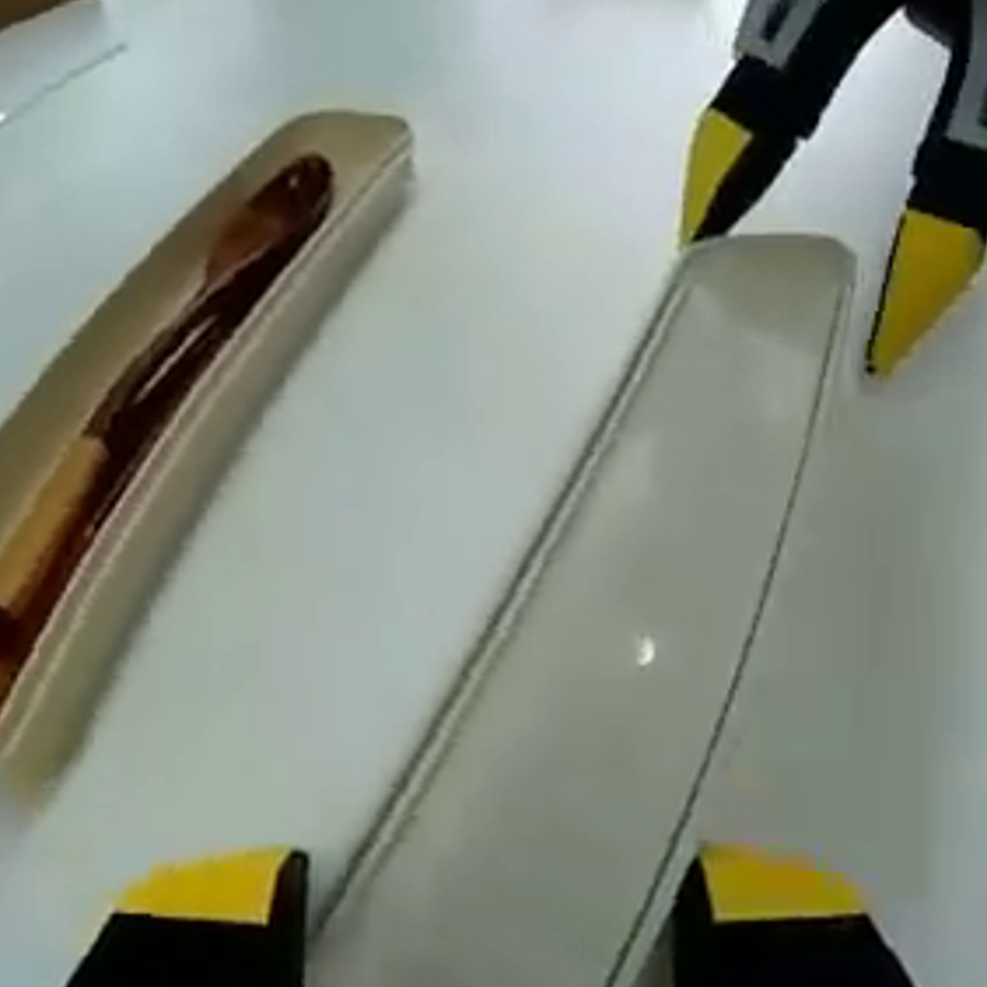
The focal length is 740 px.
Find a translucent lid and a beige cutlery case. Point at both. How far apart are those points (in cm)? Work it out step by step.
Translucent lid: at (600, 719), depth ≈ 13.1 cm
Beige cutlery case: at (19, 614), depth ≈ 12.8 cm
Offset in the image plane ≈ 11.9 cm
Depth offset = 13.1 − 12.8 = 0.3 cm
Distance = √(offset in the image plane² + depth offset²) = √(11.9² + 0.3²) = 11.9 cm
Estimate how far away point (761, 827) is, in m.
0.124
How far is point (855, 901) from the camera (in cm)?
8.5
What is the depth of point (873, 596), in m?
0.155
